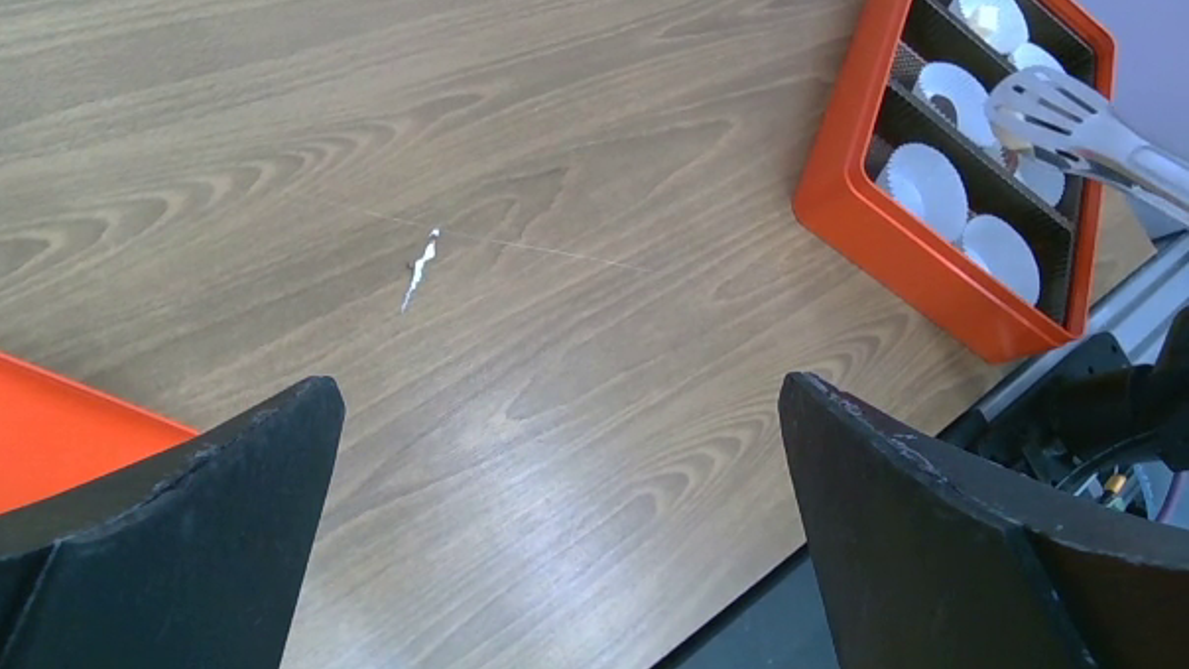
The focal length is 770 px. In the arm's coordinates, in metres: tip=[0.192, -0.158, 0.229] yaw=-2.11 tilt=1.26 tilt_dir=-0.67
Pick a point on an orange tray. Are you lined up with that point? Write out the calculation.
Orange tray: pixel (22, 433)
Where the gripper would land if lowered straight down: (369, 502)
Gap right in the picture ≈ -0.136 m
Gap up in the picture ≈ 0.020 m
Picture right, in the arm's axes = (cos(yaw), sin(yaw)) = (cos(-2.11), sin(-2.11)) = (-0.513, -0.858)
Picture up, in the arm's axes = (-sin(yaw), cos(yaw)) = (0.858, -0.513)
Move = gap right * picture right + gap up * picture up = -0.136 * (-0.513, -0.858) + 0.020 * (0.858, -0.513) = (0.087, 0.106) m
New position = tip + move = (0.192, -0.158) + (0.087, 0.106) = (0.279, -0.052) m
Distance to move = sqrt(0.087^2 + 0.106^2) = 0.137 m
Lined up (within 0.02 m)? 0.137 >= 0.02, so no
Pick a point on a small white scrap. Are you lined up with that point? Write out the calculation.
Small white scrap: pixel (430, 250)
Where the gripper would land if lowered straight down: (369, 502)
Gap right in the picture ≈ 0.021 m
Gap up in the picture ≈ 0.125 m
Picture right, in the arm's axes = (cos(yaw), sin(yaw)) = (cos(-2.11), sin(-2.11)) = (-0.513, -0.858)
Picture up, in the arm's axes = (-sin(yaw), cos(yaw)) = (0.858, -0.513)
Move = gap right * picture right + gap up * picture up = 0.021 * (-0.513, -0.858) + 0.125 * (0.858, -0.513) = (0.096, -0.082) m
New position = tip + move = (0.192, -0.158) + (0.096, -0.082) = (0.288, -0.240) m
Distance to move = sqrt(0.096^2 + (-0.082)^2) = 0.126 m
Lined up (within 0.02 m)? 0.126 >= 0.02, so no
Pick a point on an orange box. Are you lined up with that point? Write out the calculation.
Orange box: pixel (841, 205)
Where the gripper would land if lowered straight down: (369, 502)
Gap right in the picture ≈ 0.266 m
Gap up in the picture ≈ 0.184 m
Picture right, in the arm's axes = (cos(yaw), sin(yaw)) = (cos(-2.11), sin(-2.11)) = (-0.513, -0.858)
Picture up, in the arm's axes = (-sin(yaw), cos(yaw)) = (0.858, -0.513)
Move = gap right * picture right + gap up * picture up = 0.266 * (-0.513, -0.858) + 0.184 * (0.858, -0.513) = (0.021, -0.323) m
New position = tip + move = (0.192, -0.158) + (0.021, -0.323) = (0.213, -0.481) m
Distance to move = sqrt(0.021^2 + (-0.323)^2) = 0.324 m
Lined up (within 0.02 m)? 0.324 >= 0.02, so no
